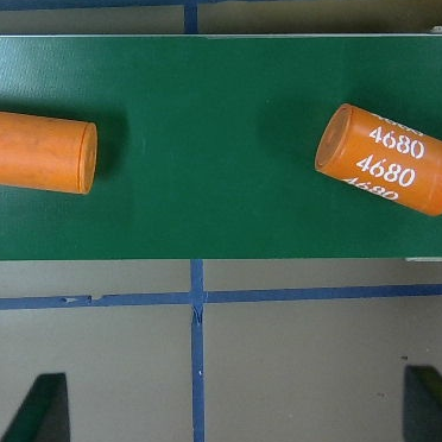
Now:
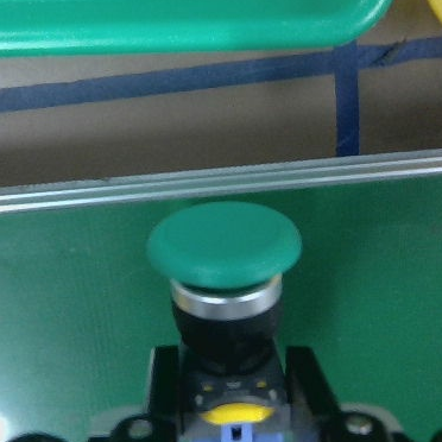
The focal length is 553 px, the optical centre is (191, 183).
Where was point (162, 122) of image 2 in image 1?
[82, 25]
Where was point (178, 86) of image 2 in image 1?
[93, 4]
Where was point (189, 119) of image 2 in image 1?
[98, 24]
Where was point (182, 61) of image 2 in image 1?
out of view
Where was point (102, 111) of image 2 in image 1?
[49, 15]
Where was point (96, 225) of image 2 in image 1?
[29, 49]
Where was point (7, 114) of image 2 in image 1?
out of view
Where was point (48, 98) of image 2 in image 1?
[18, 5]
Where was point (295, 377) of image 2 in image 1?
on the gripper
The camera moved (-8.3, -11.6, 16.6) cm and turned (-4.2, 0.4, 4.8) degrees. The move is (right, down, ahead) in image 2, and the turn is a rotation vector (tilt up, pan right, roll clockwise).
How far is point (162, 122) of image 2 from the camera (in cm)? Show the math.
Same point in image 1: (82, 25)
Lens distortion: small
Without the rotation = (82, 25) rotated by (4.2, -0.4, -4.8) degrees = (60, -10)
Shift in y = -10 - 122 = -132 px
Pixels from centre = -10 - 183 = -193 px
Depth = (focal length × move down - pixels from centre × move ahead) / shift = (553 × (-11.6) - (-193) × 16.6) / (-132) = (-6414.8 - (-3203.8)) / (-132) = -3211 / (-132) = 24.3 cm
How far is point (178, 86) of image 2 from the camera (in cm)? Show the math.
Same point in image 1: (93, 4)
Lens distortion: small
Without the rotation = (93, 4) rotated by (4.2, -0.4, -4.8) degrees = (70, -33)
Shift in y = -33 - 86 = -119 px
Pixels from centre = -33 - 183 = -216 px
Depth = (focal length × move down - pixels from centre × move ahead) / shift = (553 × (-11.6) - (-216) × 16.6) / (-119) = (-6414.8 - (-3585.6)) / (-119) = -2829.2 / (-119) = 23.8 cm
